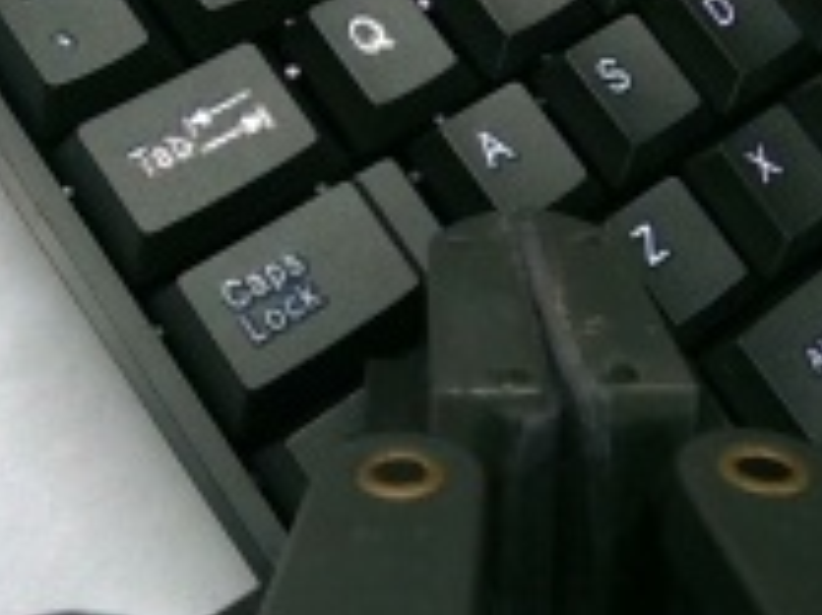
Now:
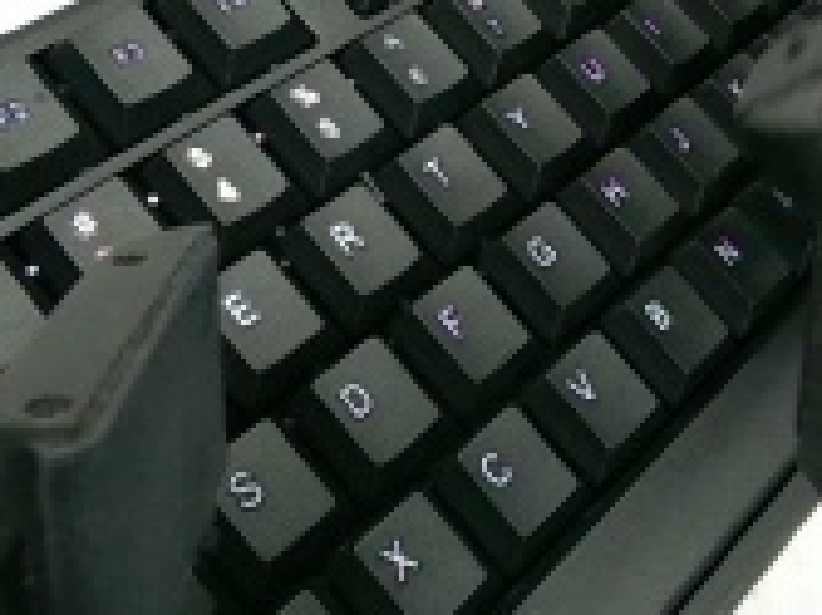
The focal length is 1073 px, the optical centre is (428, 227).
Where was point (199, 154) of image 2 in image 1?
out of view
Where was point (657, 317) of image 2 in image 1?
out of view
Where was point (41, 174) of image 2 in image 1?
out of view
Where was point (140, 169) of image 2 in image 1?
out of view
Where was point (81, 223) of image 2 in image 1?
out of view
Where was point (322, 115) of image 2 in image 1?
out of view
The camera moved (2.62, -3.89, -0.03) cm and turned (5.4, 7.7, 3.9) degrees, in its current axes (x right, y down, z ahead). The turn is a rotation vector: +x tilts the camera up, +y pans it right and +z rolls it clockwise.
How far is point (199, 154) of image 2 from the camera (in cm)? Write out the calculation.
Match in image 1: out of view, so can't triangulate
Depth by eye: about 14.8 cm
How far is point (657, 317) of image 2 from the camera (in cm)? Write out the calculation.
Match in image 1: out of view, so can't triangulate
Depth by eye: about 16.3 cm
